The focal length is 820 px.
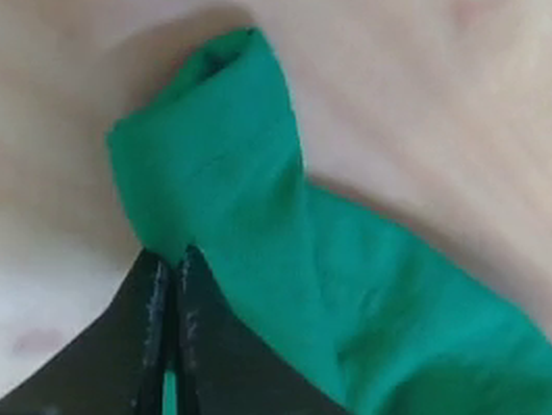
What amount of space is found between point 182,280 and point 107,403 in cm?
4.6

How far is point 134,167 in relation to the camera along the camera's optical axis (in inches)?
5.43

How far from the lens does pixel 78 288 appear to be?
0.494 ft

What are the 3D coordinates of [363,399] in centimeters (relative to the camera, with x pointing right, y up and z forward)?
(1.9, -4.3, 18.9)

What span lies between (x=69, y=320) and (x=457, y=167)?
83 millimetres

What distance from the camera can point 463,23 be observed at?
0.499 feet

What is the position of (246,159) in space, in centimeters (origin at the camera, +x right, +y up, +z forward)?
(-0.5, 0.9, 14.5)

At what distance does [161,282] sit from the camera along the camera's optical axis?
0.403 feet

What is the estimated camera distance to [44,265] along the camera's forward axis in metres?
0.145

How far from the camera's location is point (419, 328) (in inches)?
7.22

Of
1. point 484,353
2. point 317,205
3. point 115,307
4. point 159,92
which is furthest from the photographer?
point 484,353

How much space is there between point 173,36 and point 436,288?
83 millimetres

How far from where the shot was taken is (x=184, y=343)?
98 millimetres

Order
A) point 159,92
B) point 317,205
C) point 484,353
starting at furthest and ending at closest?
point 484,353 → point 317,205 → point 159,92

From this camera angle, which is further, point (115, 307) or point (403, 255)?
point (403, 255)

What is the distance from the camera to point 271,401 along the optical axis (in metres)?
0.082

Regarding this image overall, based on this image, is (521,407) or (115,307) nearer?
(115,307)

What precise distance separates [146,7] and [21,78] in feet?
0.076

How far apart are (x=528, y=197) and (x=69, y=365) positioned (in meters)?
0.121

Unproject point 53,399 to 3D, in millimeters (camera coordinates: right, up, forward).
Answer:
(-22, -19, 79)

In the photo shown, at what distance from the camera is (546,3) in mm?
157

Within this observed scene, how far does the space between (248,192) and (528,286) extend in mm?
81

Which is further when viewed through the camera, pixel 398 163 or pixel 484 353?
pixel 484 353
